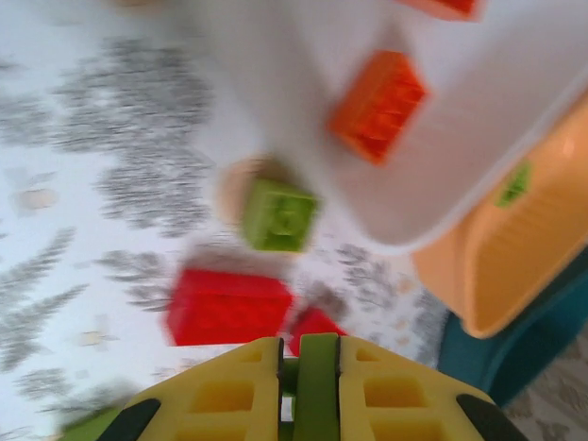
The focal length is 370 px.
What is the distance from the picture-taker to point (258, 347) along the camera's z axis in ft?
0.28

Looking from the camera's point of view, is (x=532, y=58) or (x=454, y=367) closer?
(x=532, y=58)

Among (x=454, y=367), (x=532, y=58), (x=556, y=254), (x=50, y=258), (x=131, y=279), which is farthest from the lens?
(x=454, y=367)

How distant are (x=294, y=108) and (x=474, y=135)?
10.3 cm

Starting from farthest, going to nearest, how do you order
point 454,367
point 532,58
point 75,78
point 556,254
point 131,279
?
point 454,367 → point 556,254 → point 532,58 → point 131,279 → point 75,78

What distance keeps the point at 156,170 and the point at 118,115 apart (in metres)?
0.03

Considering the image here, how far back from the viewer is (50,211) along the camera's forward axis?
0.14 meters

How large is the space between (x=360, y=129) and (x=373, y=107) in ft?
0.04

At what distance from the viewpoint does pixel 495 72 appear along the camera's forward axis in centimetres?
22.2

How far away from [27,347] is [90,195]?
75mm

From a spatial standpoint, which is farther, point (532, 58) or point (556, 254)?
point (556, 254)

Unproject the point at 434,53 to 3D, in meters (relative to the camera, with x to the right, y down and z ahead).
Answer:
(0.082, -0.098, 0.213)

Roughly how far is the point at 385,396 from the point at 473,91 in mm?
210

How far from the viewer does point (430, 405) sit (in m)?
0.06

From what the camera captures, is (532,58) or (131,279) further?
(532,58)

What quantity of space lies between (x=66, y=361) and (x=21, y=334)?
0.03m

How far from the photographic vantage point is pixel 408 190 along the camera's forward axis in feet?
0.63

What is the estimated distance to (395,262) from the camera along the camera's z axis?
289 mm

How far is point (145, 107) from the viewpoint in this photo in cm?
14.6

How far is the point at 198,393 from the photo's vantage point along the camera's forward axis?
0.07 metres

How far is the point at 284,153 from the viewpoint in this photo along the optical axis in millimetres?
190

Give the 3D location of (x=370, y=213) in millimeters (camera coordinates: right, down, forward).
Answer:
(36, -3, 172)

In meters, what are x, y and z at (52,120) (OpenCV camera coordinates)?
(-0.086, -0.036, 0.132)
